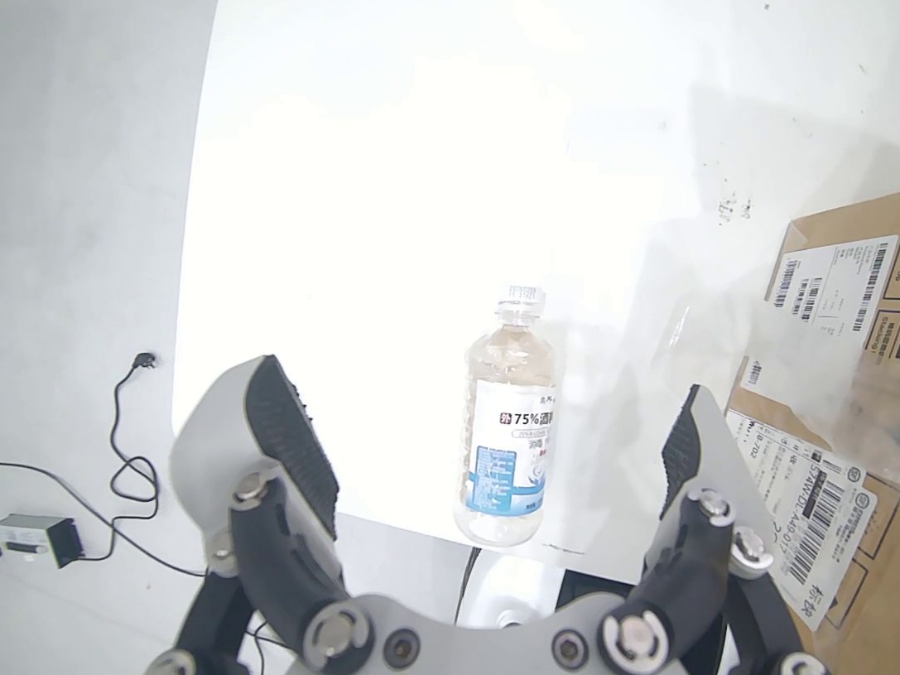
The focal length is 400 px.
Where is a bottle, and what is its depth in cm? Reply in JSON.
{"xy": [509, 433], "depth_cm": 25.7}
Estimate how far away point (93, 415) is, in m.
1.017
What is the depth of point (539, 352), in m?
0.266
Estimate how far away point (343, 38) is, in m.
0.277
